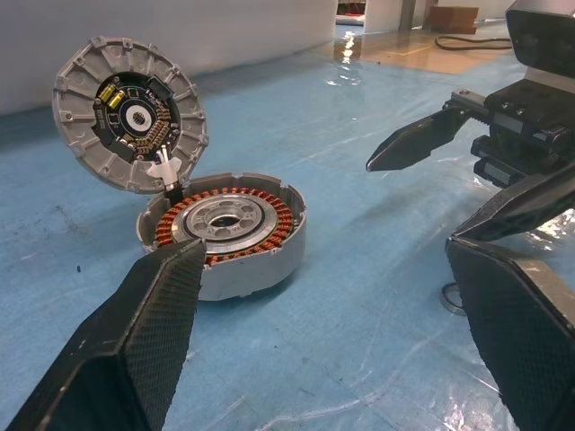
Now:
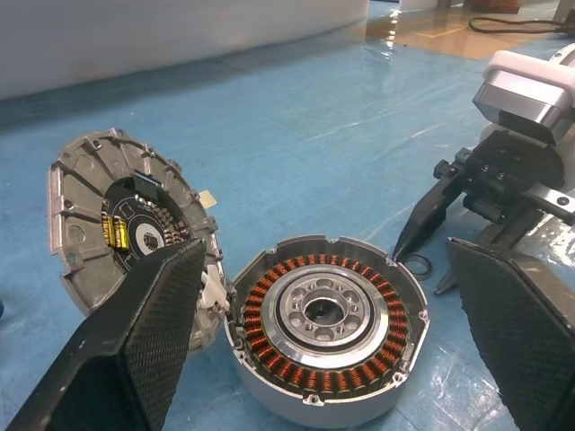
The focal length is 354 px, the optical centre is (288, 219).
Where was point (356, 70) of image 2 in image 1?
[336, 87]
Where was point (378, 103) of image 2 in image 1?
[369, 118]
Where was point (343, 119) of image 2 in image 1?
[336, 136]
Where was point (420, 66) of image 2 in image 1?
[400, 81]
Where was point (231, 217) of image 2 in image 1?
hidden
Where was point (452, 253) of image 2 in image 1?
on the gripper
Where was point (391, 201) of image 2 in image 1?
[417, 224]
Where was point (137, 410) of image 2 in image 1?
on the gripper
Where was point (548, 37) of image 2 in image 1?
[512, 53]
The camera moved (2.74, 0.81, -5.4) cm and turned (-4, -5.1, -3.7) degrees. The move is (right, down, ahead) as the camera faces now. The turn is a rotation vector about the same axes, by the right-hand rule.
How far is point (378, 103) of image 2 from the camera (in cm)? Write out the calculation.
In image 1: (369, 118)
Lens distortion: small
Corrected for the turn = (369, 118) rotated by (4, 5.1, 3.7) degrees = (413, 94)
Parallax in x = 413 - 378 = 35 px
Pixels from centre = 413 - 288 = 125 px
Depth = (focal length * move right - pixels from centre * move ahead) / parallax = (354 * 2.74 - 125 * (-5.4)) / 35 = (969.96 - (-675)) / 35 = 1644.96 / 35 = 47.0 cm
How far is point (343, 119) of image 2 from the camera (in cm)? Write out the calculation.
In image 1: (336, 136)
Lens distortion: small
Corrected for the turn = (336, 136) rotated by (4, 5.1, 3.7) degrees = (376, 112)
Parallax in x = 376 - 343 = 33 px
Pixels from centre = 376 - 288 = 88 px
Depth = (focal length * move right - pixels from centre * move ahead) / parallax = (354 * 2.74 - 88 * (-5.4)) / 33 = (969.96 - (-475.2)) / 33 = 1445.16 / 33 = 43.8 cm
